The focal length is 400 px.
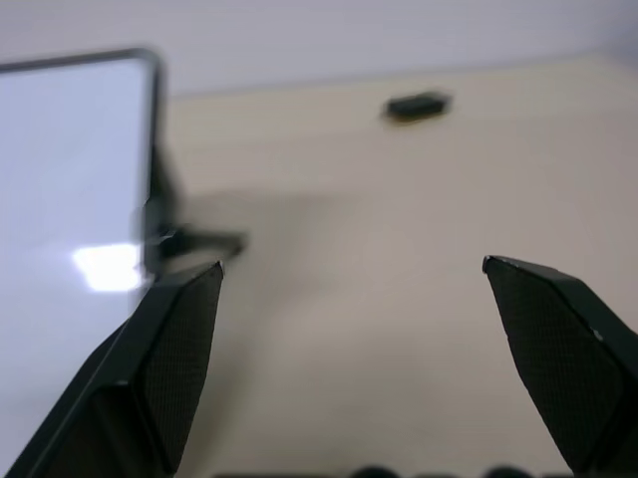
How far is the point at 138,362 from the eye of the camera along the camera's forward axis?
0.060 metres

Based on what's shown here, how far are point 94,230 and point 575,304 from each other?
0.172m

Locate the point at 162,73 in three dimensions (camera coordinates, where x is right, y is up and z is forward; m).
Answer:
(-0.071, 0.078, 0.184)

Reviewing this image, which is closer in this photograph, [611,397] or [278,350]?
[611,397]

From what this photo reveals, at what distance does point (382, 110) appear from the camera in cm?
39.9

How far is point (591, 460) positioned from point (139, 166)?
6.97 inches

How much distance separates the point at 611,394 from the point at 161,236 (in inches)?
6.02

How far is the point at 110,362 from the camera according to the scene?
61mm

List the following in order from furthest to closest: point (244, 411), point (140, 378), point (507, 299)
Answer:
point (244, 411) > point (507, 299) > point (140, 378)

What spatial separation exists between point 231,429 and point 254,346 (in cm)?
3.9

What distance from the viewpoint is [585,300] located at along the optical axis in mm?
72

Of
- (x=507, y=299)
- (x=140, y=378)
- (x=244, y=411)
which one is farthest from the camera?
(x=244, y=411)

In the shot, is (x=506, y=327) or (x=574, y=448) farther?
(x=506, y=327)

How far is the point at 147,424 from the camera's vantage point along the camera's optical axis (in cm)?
6.1

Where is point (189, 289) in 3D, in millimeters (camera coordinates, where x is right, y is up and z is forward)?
(-25, -10, 78)

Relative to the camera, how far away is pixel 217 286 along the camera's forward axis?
0.100 m

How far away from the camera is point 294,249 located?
0.795 ft

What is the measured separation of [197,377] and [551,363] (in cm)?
7.0

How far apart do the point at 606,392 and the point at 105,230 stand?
17.3 centimetres

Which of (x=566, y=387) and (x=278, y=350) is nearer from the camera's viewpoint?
(x=566, y=387)

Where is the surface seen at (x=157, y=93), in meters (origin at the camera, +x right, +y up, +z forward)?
(-0.072, 0.067, 0.180)

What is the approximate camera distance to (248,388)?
0.169 meters

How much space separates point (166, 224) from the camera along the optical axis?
0.166 meters
